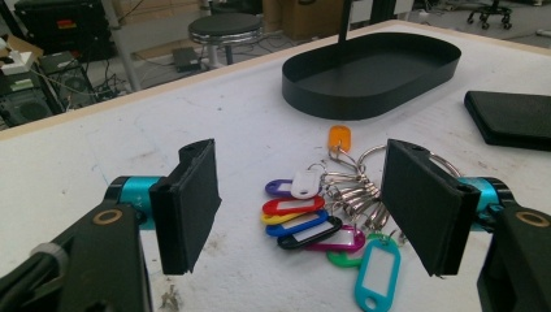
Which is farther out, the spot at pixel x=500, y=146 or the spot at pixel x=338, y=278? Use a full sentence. Of the spot at pixel x=500, y=146 and the spot at pixel x=338, y=278, the one sitting further away is the spot at pixel x=500, y=146.
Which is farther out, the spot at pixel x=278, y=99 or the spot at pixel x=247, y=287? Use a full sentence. Of the spot at pixel x=278, y=99 and the spot at pixel x=247, y=287, the one sitting further away is the spot at pixel x=278, y=99.
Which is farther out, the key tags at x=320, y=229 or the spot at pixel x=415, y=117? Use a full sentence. Of the key tags at x=320, y=229 and the spot at pixel x=415, y=117, the one sitting further away is the spot at pixel x=415, y=117.
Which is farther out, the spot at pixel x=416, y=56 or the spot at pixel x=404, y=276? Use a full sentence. Of the spot at pixel x=416, y=56 and the spot at pixel x=404, y=276, the one sitting further away is the spot at pixel x=416, y=56.
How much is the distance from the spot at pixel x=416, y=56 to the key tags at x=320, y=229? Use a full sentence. Measured in 3D, the distance from the spot at pixel x=416, y=56 to the key tags at x=320, y=229 is 41.7 cm.
